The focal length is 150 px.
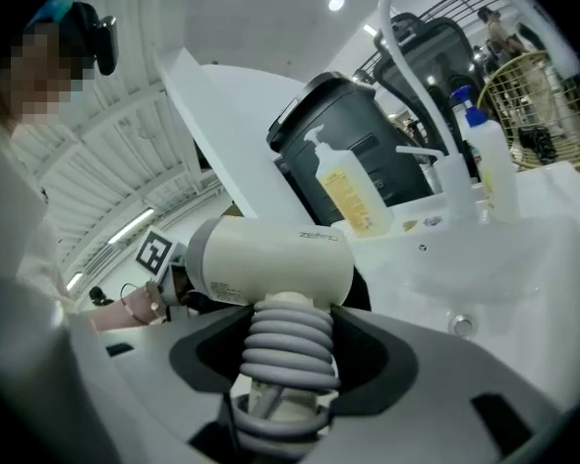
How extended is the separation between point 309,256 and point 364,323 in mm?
54

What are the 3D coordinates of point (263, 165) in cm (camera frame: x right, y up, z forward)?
(-13.6, 34.7, 73.4)

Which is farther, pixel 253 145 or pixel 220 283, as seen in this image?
pixel 253 145

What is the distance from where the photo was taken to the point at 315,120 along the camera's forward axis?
548mm

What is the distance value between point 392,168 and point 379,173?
53 mm

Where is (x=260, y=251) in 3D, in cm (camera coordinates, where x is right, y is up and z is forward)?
(-2.0, -1.3, 9.8)

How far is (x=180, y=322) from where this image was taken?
62mm

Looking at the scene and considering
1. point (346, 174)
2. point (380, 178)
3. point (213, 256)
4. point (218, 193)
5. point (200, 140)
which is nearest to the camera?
point (213, 256)

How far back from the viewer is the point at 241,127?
0.710m

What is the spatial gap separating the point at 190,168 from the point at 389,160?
10.978ft

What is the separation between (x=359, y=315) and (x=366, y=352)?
23 millimetres

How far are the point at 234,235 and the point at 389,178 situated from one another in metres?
0.619

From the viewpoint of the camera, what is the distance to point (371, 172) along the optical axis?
526 mm

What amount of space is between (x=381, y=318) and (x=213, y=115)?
102.6cm

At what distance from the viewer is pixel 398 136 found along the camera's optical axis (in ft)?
1.420

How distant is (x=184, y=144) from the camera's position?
1889 millimetres

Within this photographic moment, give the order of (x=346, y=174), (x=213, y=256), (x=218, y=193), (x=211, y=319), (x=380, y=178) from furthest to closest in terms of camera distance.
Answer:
(x=218, y=193) > (x=380, y=178) > (x=346, y=174) > (x=213, y=256) > (x=211, y=319)

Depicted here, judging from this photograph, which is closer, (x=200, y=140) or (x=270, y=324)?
(x=270, y=324)

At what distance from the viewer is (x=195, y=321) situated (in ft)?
0.218

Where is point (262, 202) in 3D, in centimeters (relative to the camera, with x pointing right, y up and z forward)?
(-13.1, 14.5, 70.4)

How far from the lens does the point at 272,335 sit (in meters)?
0.075

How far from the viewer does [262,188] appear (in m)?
0.715

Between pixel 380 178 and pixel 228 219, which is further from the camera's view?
pixel 380 178
